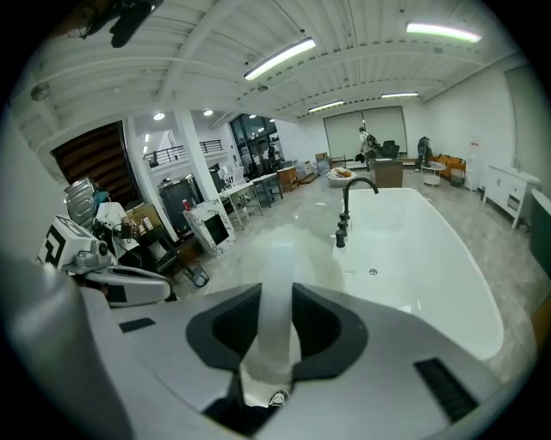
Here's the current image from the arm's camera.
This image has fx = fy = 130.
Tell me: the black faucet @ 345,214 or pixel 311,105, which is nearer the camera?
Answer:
black faucet @ 345,214
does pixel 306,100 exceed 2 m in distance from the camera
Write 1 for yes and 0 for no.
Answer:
1
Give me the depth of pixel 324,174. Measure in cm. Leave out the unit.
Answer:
547.9
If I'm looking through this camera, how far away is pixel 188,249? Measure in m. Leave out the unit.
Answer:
1.846
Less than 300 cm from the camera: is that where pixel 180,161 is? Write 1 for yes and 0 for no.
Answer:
0
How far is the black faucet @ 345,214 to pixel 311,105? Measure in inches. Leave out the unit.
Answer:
205.1
